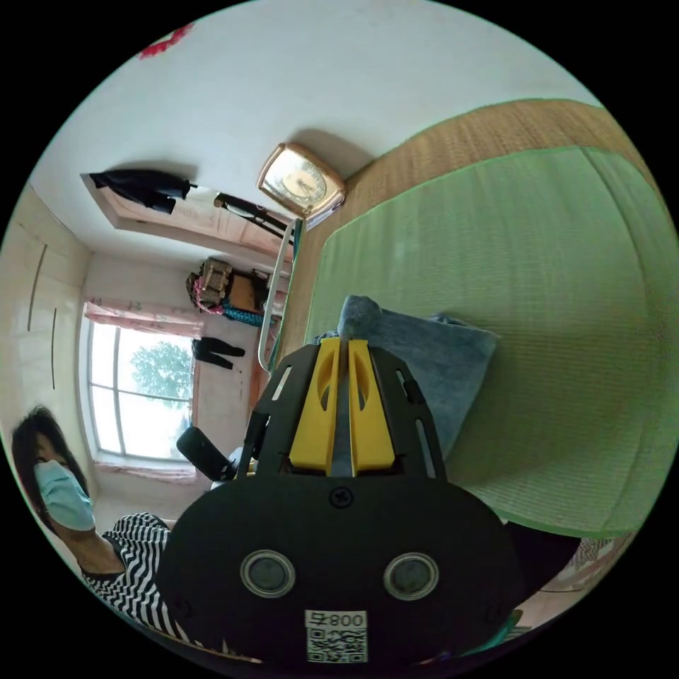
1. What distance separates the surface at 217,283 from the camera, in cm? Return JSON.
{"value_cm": 204}
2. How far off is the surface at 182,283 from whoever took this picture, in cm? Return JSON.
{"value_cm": 235}
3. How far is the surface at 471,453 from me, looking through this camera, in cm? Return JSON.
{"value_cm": 27}
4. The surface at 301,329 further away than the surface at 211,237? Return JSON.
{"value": false}
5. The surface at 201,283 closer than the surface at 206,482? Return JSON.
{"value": true}
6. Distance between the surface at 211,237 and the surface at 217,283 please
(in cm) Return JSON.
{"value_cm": 57}
